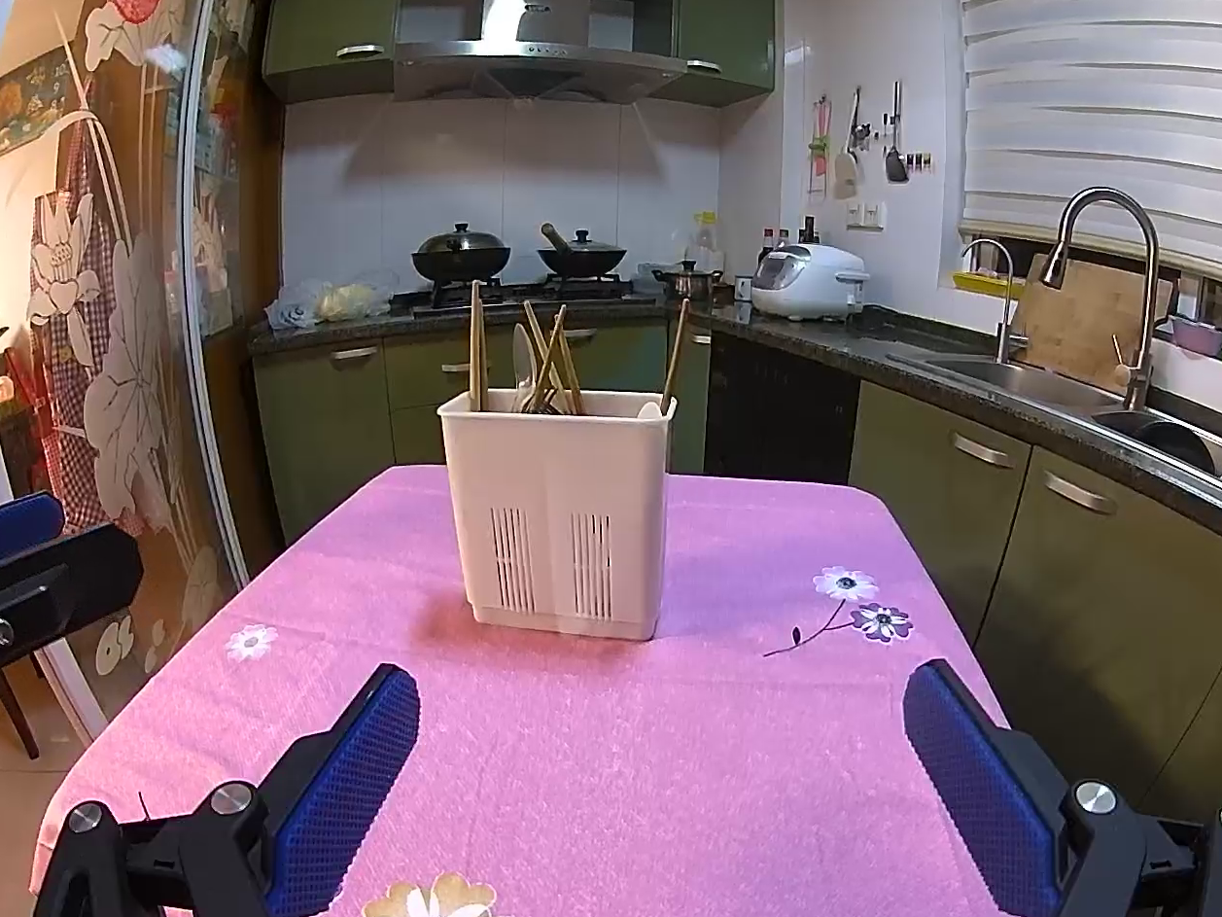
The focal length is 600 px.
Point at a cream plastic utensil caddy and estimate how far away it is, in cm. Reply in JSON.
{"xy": [559, 500], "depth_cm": 36.4}
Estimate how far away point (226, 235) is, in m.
1.22
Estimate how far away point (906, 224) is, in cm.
153.0
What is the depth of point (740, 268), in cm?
218.8
